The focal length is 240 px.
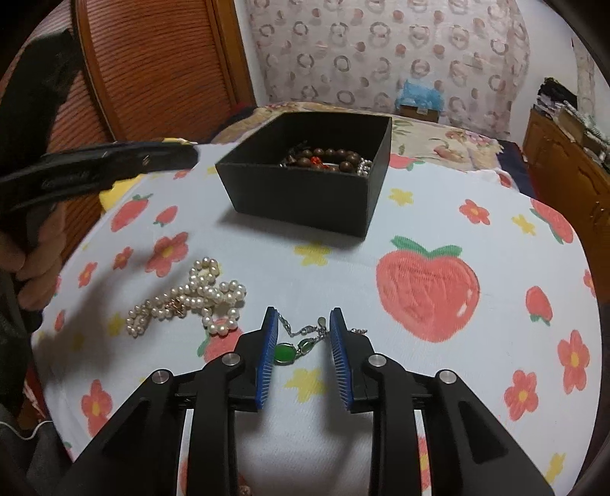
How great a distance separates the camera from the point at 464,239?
0.162 meters

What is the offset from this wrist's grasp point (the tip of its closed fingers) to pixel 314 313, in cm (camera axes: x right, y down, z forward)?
(0.6, -0.1, 1.8)

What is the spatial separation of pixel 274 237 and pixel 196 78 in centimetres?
114.5

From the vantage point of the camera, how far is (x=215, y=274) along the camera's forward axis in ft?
0.575

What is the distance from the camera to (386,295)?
0.480 feet

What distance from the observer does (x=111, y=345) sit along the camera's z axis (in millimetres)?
146

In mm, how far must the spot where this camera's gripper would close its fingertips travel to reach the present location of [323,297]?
28

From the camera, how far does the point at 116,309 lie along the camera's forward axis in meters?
0.170

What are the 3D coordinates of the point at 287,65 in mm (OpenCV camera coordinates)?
(-148, -1708, 1569)

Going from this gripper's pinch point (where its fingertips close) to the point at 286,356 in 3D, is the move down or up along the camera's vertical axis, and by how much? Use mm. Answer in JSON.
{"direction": "down", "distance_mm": 21}

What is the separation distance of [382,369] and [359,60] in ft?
6.844

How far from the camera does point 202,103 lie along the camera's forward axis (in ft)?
2.948

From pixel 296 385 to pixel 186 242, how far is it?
0.543 ft

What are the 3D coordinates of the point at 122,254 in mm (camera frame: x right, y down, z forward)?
(-216, -4, 219)

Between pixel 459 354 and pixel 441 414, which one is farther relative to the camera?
pixel 459 354

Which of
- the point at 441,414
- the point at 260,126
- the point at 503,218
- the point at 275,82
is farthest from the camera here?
the point at 275,82

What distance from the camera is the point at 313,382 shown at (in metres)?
0.120

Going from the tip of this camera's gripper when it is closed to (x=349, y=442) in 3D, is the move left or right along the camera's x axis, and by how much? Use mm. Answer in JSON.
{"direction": "right", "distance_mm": 23}

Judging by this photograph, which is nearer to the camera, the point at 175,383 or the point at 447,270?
the point at 175,383

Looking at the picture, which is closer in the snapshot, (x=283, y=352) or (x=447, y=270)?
(x=283, y=352)

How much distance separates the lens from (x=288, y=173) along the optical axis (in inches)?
6.13

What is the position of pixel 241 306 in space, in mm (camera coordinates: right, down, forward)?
(-43, 34, 157)

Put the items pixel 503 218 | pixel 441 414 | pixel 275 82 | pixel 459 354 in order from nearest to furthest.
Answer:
pixel 441 414 < pixel 459 354 < pixel 503 218 < pixel 275 82

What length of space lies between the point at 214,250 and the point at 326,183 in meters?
0.112

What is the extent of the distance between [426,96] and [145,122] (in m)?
1.837

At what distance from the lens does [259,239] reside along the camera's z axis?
0.194 meters

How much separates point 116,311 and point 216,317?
12.0cm
